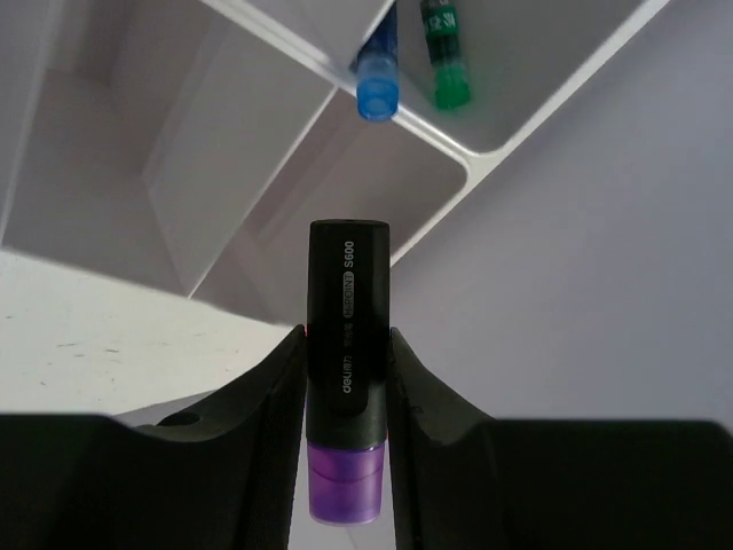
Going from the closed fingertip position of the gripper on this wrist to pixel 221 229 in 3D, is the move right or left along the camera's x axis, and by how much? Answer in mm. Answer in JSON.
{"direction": "left", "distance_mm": 39}

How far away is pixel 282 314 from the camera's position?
0.183 meters

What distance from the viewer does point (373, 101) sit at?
0.101m

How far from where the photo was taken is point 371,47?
0.331 feet

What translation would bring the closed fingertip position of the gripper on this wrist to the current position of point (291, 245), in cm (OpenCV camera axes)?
(-2.5, -3.1, 3.7)

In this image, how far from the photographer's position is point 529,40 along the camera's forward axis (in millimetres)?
120

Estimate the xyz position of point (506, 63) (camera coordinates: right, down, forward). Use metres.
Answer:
(0.039, -0.061, 0.125)

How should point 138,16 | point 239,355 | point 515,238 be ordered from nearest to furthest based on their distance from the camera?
point 138,16
point 515,238
point 239,355

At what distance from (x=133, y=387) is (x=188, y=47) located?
427mm

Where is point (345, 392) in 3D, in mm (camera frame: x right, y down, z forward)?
(-6, 32, 130)

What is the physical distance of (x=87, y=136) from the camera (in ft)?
0.566

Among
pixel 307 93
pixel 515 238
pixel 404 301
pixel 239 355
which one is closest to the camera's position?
pixel 307 93

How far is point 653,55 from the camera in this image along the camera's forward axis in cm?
40.5

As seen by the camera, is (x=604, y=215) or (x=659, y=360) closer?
(x=659, y=360)

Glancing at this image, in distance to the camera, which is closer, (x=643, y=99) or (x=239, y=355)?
(x=643, y=99)

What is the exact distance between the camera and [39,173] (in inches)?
5.91

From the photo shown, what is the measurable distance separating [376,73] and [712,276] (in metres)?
0.407

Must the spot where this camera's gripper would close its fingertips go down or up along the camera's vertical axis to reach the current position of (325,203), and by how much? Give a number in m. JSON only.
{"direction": "up", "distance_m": 0.047}

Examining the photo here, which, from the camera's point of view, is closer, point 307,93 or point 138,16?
point 307,93

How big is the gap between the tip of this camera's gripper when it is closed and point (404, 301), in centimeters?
44.7

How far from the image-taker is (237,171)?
0.435 feet

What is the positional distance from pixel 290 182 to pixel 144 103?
0.062 metres

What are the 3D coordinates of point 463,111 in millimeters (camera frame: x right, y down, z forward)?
(29, -50, 132)

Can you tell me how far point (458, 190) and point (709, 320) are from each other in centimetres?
36.4

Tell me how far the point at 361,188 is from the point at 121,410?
489 millimetres

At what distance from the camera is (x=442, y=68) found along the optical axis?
12.7 centimetres

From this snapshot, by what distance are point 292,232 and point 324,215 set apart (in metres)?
0.019
